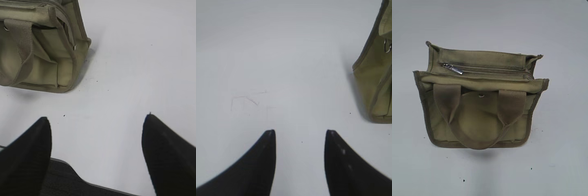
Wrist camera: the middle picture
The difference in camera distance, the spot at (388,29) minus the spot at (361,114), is -3.4 inches.
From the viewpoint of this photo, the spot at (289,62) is 20.5 inches away.
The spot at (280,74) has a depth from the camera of 19.3 inches.
